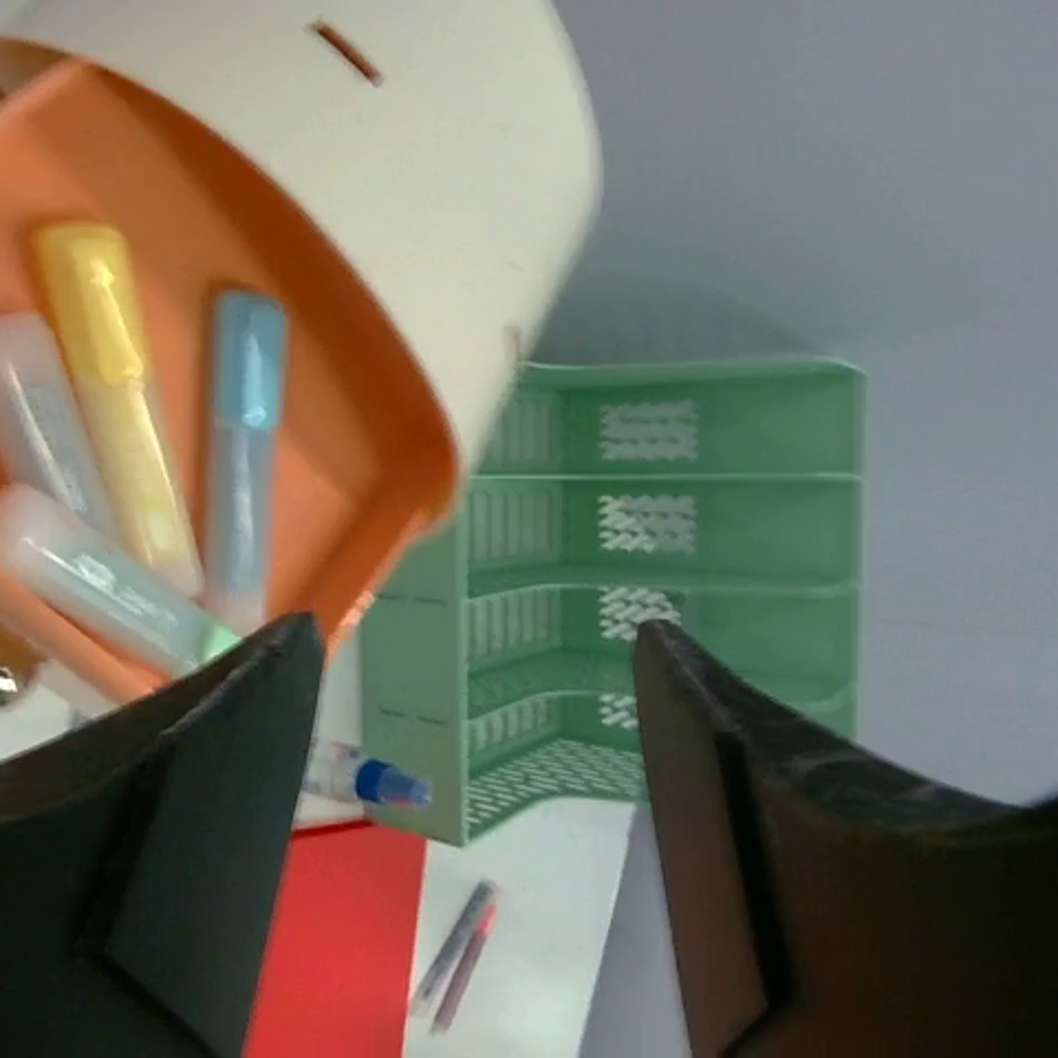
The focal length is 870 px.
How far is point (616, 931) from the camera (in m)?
0.962
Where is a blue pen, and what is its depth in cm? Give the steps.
Location: (250, 320)
Opposite edges: (211, 461), (273, 463)
Apparent size = √((273 - 211)² + (463 - 461)²) = 62 px
True size ≈ 2.0 cm
Distance from the camera = focal length × true size / apparent size = 870 × 2.0 / 62 = 28.1 cm
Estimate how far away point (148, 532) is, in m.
0.261
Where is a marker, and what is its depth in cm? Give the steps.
Location: (84, 258)
Opposite edges: (74, 224), (165, 578)
Apparent size = √((165 - 74)² + (578 - 224)²) = 366 px
True size ≈ 10.5 cm
Distance from the camera = focal length × true size / apparent size = 870 × 10.5 / 366 = 25.0 cm
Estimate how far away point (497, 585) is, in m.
0.709
